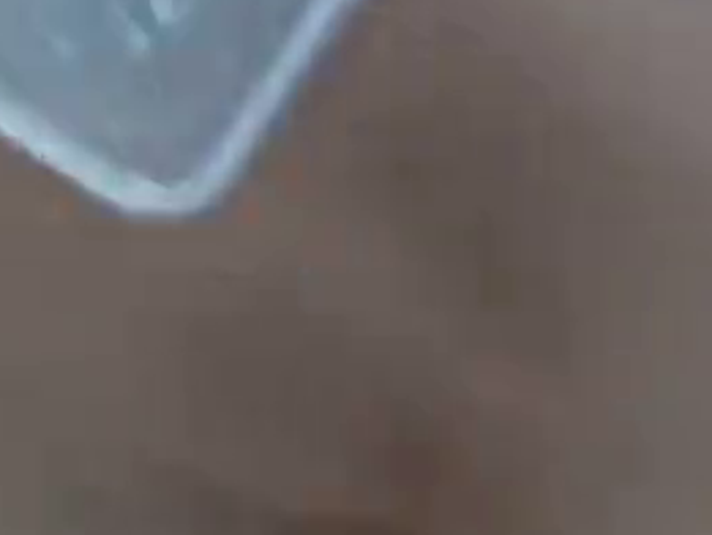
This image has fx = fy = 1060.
Depth of the surface at (386, 451) from the viewer? Answer: 14.2 inches
Quick one: depth of the surface at (432, 438)? Answer: 14.0 inches
From the camera, how far is the surface at (102, 222)? Answer: 13.3 inches
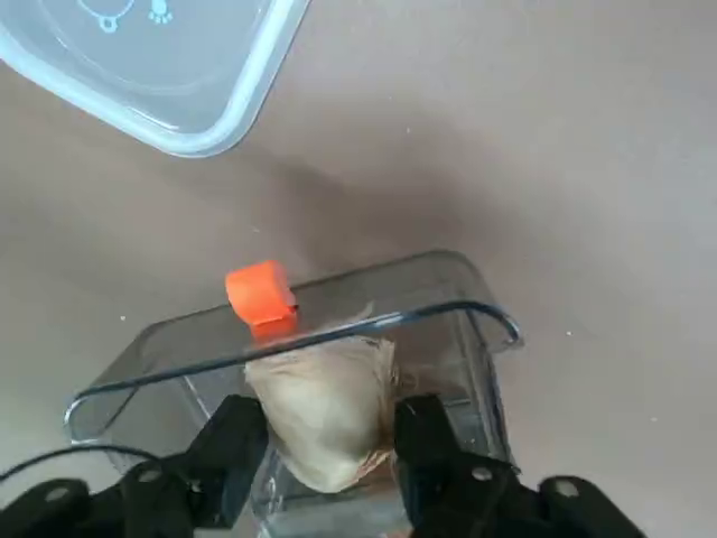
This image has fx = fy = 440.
Depth of the surface at (312, 114) from the viewer? Answer: 6.9 inches
Quick one: depth of the surface at (216, 114)? Answer: 6.9 inches
From the camera, how far is the surface at (355, 170)? Answer: 7.3 inches
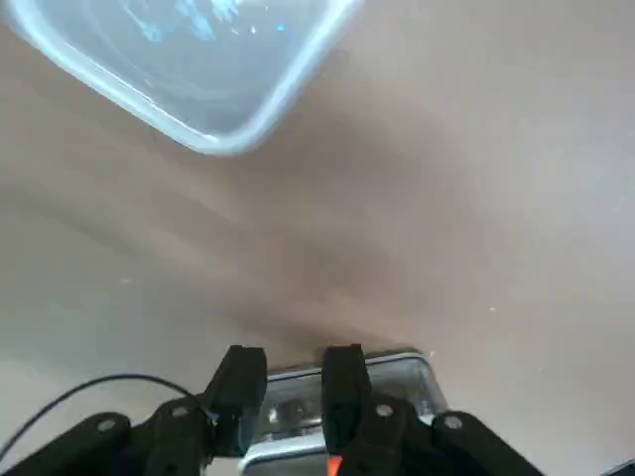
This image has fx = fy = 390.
Depth of the surface at (29, 439) from the viewer? Answer: 11.4 inches
Quick one: depth of the surface at (206, 95)? Answer: 6.7 inches
From the camera, how far is the surface at (174, 360)? Answer: 10.1 inches
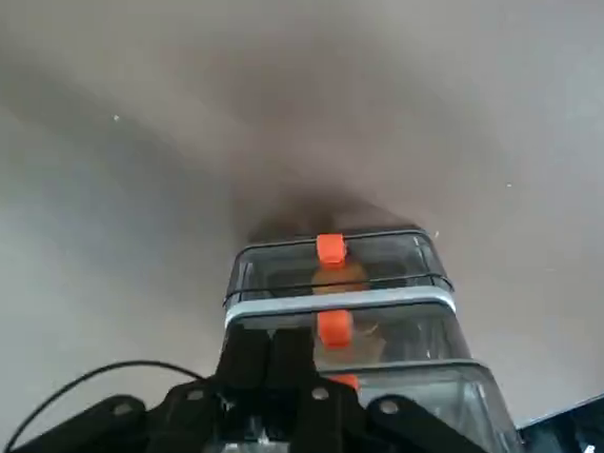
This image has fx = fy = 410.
Depth of the surface at (37, 273) from the viewer? Answer: 11.5 inches
Quick one: depth of the surface at (408, 110)? Answer: 8.4 inches
From the camera, how far is the surface at (119, 134)? Answer: 8.9 inches
